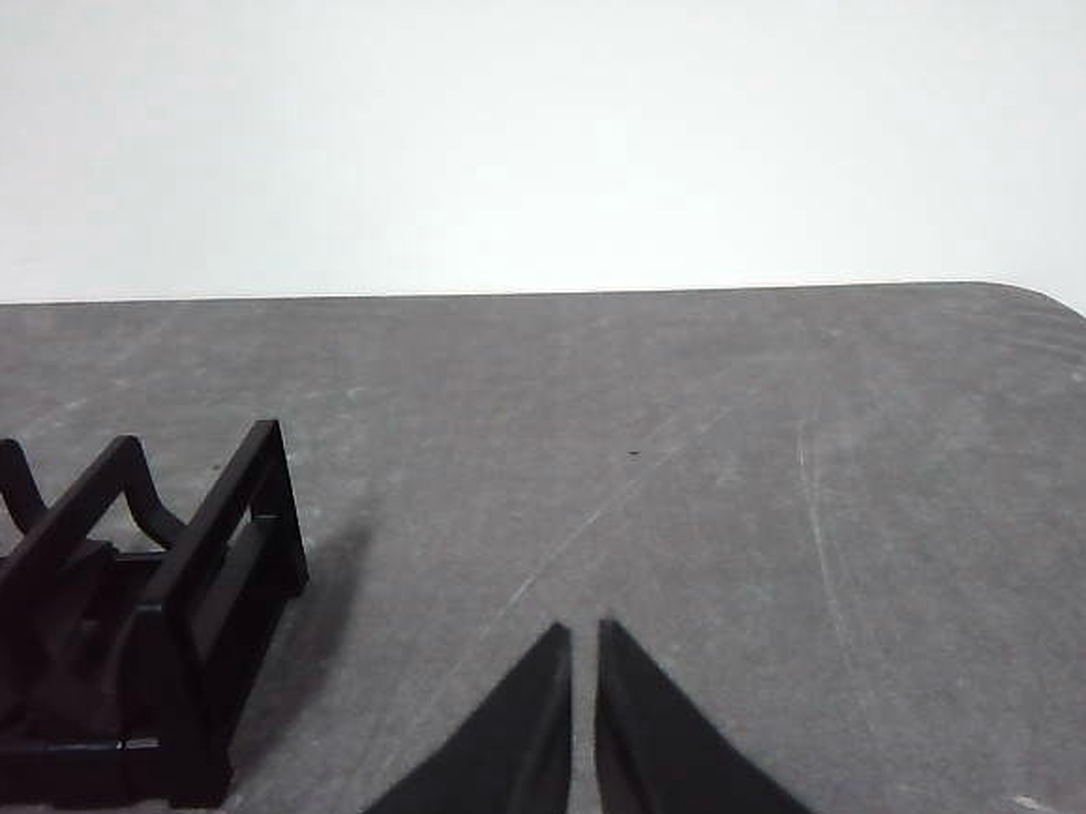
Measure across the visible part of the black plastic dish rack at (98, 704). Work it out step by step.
Real size ≈ 13.3 cm
Opposite edges: (132, 438), (138, 800)
Size in the image = √((138 − 132)² + (800 − 438)²) = 362 px
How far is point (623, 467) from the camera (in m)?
0.456
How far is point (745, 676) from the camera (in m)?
0.316
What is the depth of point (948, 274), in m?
0.730
